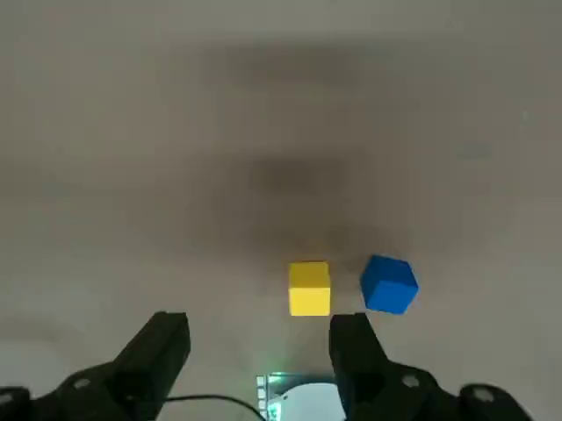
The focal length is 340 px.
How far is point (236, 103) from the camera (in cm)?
33.0
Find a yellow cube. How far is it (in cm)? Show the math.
Location: (309, 276)
Edge pixels: (309, 261), (309, 315)
Apparent size = 315 − 261 = 54 px
Actual size ≈ 6.5 cm
Distance from the camera = focal length × actual size / apparent size = 340 × 6.5 / 54 = 40.9 cm
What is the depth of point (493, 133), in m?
0.338
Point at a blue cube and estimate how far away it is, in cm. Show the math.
Location: (389, 285)
Edge pixels: (361, 280), (417, 290)
Apparent size = √((417 − 361)² + (290 − 280)²) = 57 px
Actual size ≈ 6.9 cm
Distance from the camera = focal length × actual size / apparent size = 340 × 6.9 / 57 = 41.2 cm
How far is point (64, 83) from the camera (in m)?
0.324
